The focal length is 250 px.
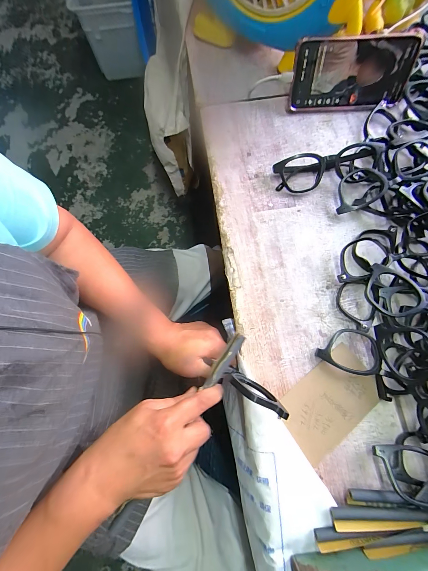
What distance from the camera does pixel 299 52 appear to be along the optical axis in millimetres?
332

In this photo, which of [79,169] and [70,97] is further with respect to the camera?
[70,97]

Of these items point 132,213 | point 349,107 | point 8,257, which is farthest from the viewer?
point 132,213

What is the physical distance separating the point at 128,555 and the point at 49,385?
0.394 m

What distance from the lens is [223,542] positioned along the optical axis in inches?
15.74

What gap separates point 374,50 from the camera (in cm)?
33.6

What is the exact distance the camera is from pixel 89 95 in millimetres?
1310

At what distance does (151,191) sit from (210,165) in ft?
3.069

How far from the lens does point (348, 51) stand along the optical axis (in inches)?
13.11

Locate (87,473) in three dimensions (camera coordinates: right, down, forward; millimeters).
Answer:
(-108, 161, 214)

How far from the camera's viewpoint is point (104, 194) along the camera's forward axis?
46.12 inches

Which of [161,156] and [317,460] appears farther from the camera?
[161,156]

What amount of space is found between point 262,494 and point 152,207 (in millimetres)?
1125

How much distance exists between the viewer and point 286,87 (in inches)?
15.16

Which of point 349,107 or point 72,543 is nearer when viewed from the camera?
point 72,543

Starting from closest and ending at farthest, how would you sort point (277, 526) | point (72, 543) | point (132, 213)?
1. point (72, 543)
2. point (277, 526)
3. point (132, 213)

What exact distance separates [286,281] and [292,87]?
0.927 ft

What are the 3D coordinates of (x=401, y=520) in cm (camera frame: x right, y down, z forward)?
(17.7, 22.2, 23.7)

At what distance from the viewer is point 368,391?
11.20 inches

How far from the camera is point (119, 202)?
3.838ft

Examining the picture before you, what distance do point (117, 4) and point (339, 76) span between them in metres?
1.270

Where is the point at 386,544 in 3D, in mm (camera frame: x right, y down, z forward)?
(164, 245, 238)

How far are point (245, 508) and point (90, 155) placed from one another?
1458mm
